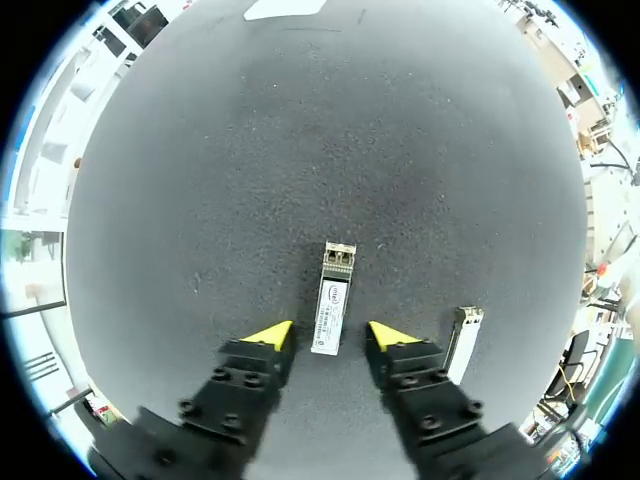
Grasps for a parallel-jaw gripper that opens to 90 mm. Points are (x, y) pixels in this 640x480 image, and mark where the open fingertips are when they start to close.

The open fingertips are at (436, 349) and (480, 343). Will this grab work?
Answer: Yes

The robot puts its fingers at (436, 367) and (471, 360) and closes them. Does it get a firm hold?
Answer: Yes

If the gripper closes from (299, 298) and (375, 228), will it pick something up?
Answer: No

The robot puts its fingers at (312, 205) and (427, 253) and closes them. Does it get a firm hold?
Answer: No

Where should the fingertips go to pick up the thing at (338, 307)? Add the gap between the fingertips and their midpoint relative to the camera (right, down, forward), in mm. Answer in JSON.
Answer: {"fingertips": [[295, 296], [368, 306]], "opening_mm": 36, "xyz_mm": [1, 28, 100]}

